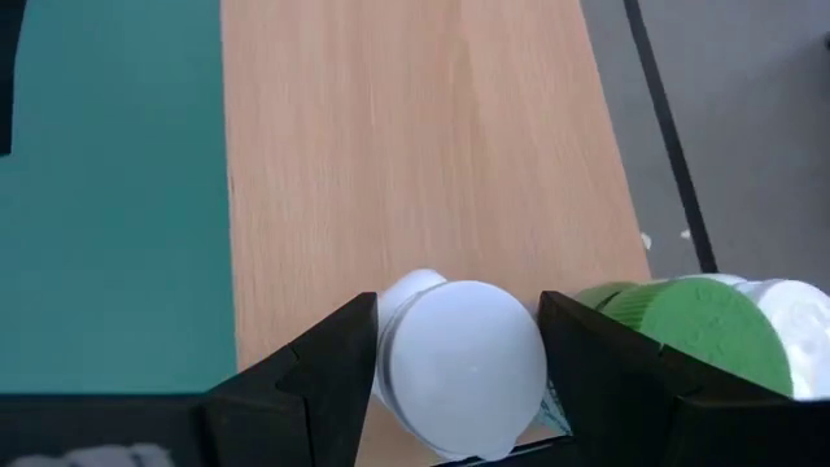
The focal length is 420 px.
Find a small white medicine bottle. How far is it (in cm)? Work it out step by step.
Position in the image: (462, 363)
Opposite edges: (376, 361), (546, 369)
Apparent size = √((546 − 376)² + (369 − 361)²) = 170 px
True size ≈ 3.9 cm
Distance from the camera = focal length × true size / apparent size = 420 × 3.9 / 170 = 9.6 cm
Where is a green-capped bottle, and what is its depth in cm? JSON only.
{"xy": [695, 330], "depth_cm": 9.7}
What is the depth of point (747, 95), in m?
1.705
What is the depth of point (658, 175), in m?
1.500
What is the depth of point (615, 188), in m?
0.219
